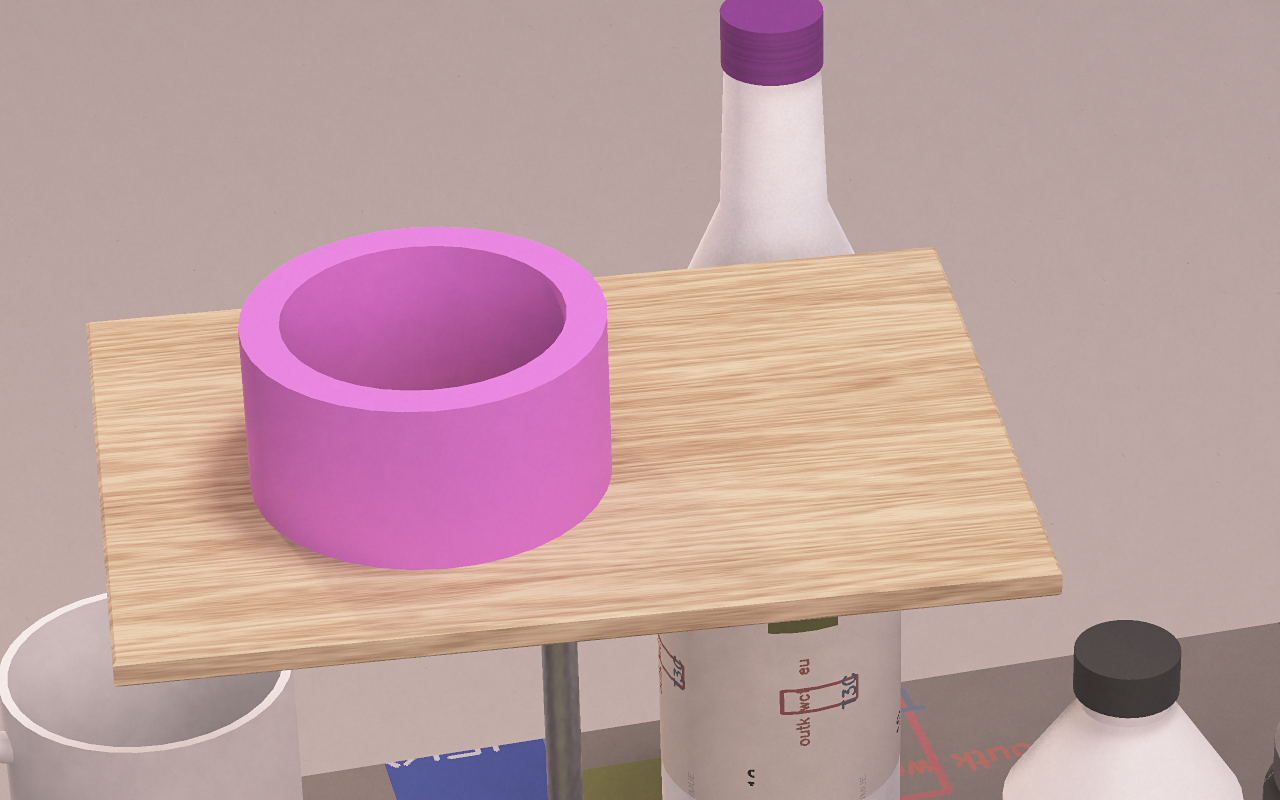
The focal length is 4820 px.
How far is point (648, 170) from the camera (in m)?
3.93
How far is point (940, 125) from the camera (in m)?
3.99
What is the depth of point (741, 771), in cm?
149.3
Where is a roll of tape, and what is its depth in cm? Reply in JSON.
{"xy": [426, 446], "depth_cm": 123.5}
